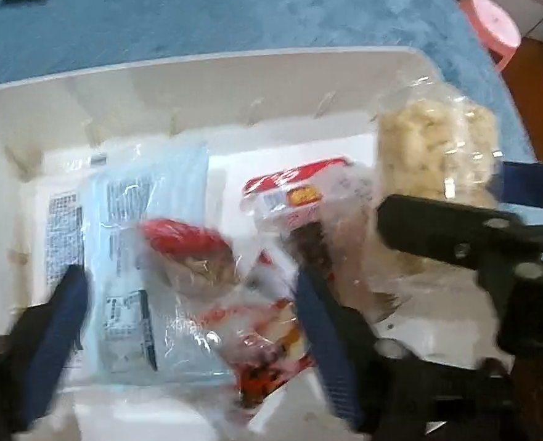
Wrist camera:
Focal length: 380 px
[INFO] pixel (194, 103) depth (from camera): 240 mm
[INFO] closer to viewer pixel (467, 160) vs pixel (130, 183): pixel (467, 160)
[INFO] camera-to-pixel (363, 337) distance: 89 mm
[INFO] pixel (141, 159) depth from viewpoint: 220 mm
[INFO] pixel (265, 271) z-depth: 223 mm
